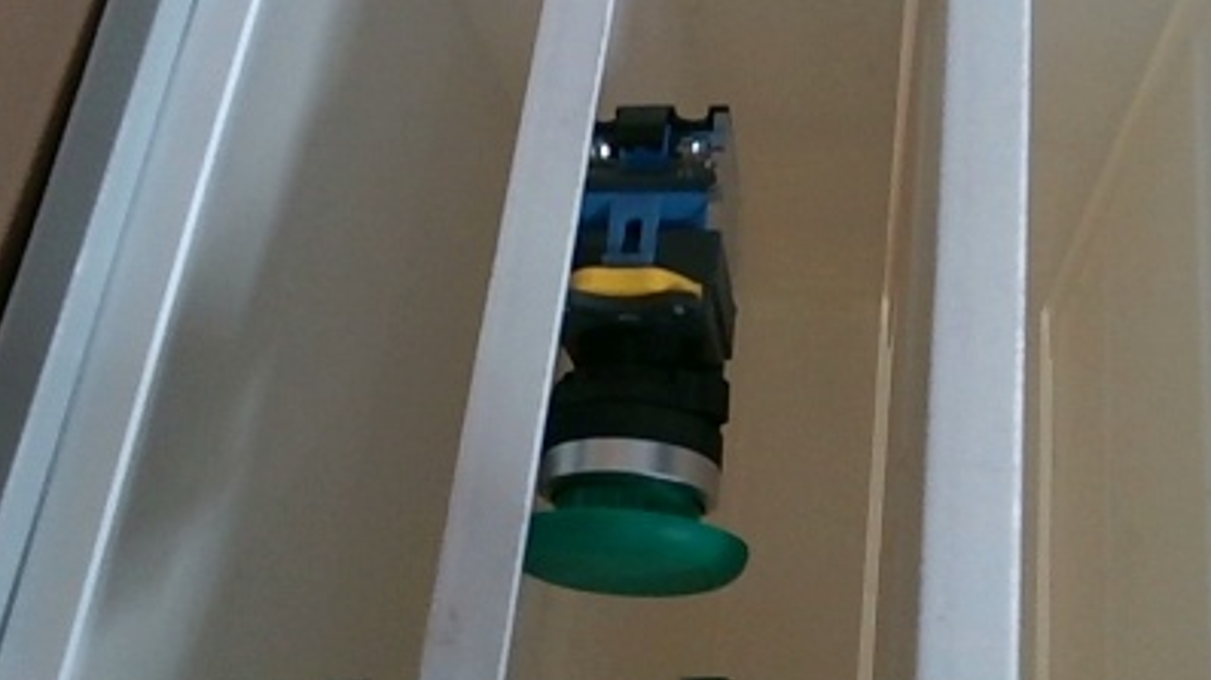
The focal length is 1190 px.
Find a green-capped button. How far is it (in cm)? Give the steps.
Location: (642, 379)
Edge pixels: (636, 108), (636, 596)
Apparent size = 596 - 108 = 488 px
Real size ≈ 7.9 cm
Distance from the camera = focal length · real size / apparent size = 1190 · 7.9 / 488 = 19.3 cm
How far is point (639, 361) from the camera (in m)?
0.186
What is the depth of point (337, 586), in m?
0.277
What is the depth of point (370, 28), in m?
0.265
